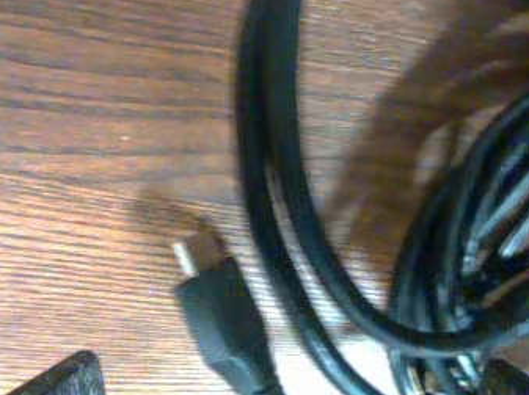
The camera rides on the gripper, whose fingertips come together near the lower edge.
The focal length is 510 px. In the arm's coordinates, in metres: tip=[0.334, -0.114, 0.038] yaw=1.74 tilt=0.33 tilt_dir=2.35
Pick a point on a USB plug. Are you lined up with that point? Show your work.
USB plug: at (209, 284)
Going straight down, the gripper lands at: (254, 288)
Gap right in the picture ~ -0.012 m
Gap up in the picture ~ 0.003 m
Picture right, in the arm's axes = (cos(yaw), sin(yaw)) = (cos(1.74), sin(1.74)) = (-0.168, 0.986)
Picture up, in the arm's axes = (-sin(yaw), cos(yaw)) = (-0.986, -0.168)
Move = gap right * picture right + gap up * picture up = -0.012 * (-0.168, 0.986) + 0.003 * (-0.986, -0.168) = (-0.001, -0.012) m
Target = tip + move = (0.334, -0.114) + (-0.001, -0.012) = (0.333, -0.126) m
Length of the move = sqrt((-0.001)**2 + (-0.012)**2) = 0.012 m
Lined up (within 0.02 m)? 0.012 < 0.02, so yes
